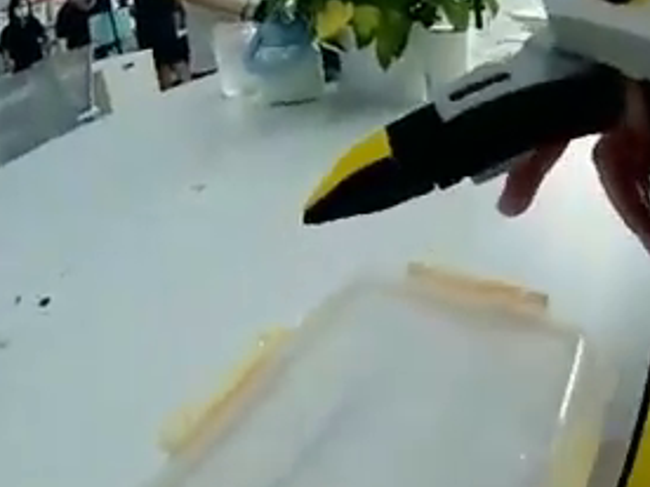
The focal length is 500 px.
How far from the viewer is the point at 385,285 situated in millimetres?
322

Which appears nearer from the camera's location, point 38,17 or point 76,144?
point 76,144

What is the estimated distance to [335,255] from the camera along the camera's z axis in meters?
0.362

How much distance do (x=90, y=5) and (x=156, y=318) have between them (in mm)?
3880

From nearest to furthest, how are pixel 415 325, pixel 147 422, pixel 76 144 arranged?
pixel 147 422 → pixel 415 325 → pixel 76 144

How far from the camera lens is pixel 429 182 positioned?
0.194m

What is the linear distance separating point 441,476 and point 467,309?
121 millimetres

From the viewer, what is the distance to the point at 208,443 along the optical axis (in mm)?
223

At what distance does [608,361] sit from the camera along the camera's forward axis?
23.9 cm

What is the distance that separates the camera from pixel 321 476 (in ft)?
0.661

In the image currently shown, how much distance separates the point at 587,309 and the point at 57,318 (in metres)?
0.370

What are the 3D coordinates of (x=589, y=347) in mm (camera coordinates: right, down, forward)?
(151, 56, 251)

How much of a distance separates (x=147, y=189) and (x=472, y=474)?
465 mm

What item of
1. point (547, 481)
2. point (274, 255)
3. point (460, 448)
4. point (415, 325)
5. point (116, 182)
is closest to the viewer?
point (547, 481)

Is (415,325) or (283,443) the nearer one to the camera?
(283,443)

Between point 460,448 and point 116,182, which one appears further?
point 116,182

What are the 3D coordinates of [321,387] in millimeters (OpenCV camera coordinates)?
(-2, 74, 250)

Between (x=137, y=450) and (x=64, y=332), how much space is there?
0.137 metres

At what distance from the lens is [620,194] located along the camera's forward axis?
0.185 m

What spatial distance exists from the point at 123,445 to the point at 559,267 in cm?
29.8

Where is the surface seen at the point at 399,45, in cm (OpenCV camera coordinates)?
(9.6, -27.1, 63.7)

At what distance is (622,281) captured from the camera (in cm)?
30.2

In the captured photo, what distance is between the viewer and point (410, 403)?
0.766ft
